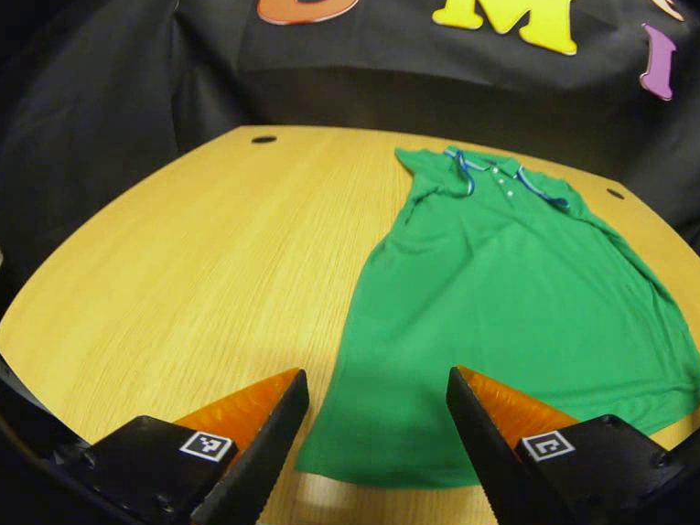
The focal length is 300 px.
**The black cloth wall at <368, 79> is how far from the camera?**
It's 52.2 centimeters away.

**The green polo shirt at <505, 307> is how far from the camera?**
It's 20.8 centimeters away.

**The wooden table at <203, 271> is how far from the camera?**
It's 24.7 centimeters away.

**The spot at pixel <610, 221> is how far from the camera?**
It's 33.5 centimeters away.

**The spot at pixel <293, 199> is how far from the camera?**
It's 34.9 centimeters away.

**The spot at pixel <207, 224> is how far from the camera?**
It's 30.6 centimeters away.

